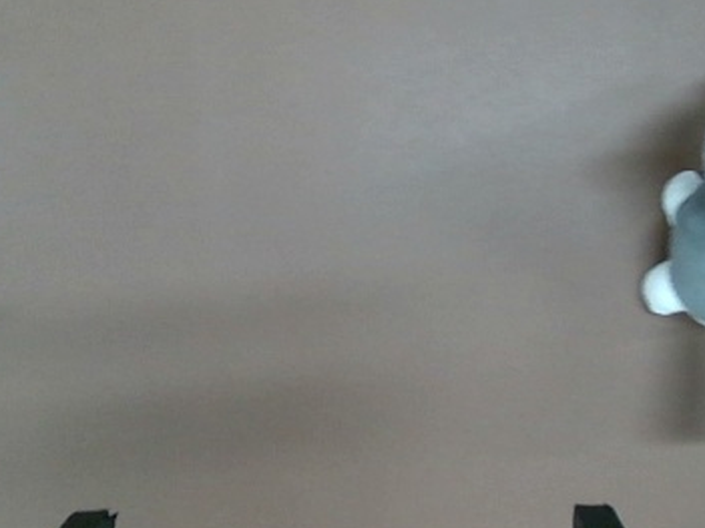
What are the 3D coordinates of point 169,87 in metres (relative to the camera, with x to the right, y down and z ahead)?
(-0.140, -0.136, 0.601)

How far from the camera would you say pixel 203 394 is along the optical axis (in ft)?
2.05

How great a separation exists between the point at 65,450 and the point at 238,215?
0.23m

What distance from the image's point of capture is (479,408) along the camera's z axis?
61.8cm

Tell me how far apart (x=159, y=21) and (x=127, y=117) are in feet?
0.26

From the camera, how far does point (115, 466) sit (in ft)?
2.08

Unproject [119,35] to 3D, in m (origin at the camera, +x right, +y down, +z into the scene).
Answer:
(-0.178, -0.176, 0.598)

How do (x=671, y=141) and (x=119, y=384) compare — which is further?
(x=119, y=384)

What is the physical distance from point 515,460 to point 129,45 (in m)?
0.44

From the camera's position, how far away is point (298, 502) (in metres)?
0.63

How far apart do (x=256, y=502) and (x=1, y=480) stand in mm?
205

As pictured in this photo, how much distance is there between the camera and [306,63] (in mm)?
595

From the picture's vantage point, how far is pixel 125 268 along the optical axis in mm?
617

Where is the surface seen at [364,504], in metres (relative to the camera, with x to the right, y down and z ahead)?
(0.010, 0.193, 0.630)

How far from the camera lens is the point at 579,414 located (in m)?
0.61

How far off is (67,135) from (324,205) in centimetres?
20.5

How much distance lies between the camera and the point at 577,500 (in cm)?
62.3

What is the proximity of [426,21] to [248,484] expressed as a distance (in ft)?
1.28

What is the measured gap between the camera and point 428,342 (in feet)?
2.02
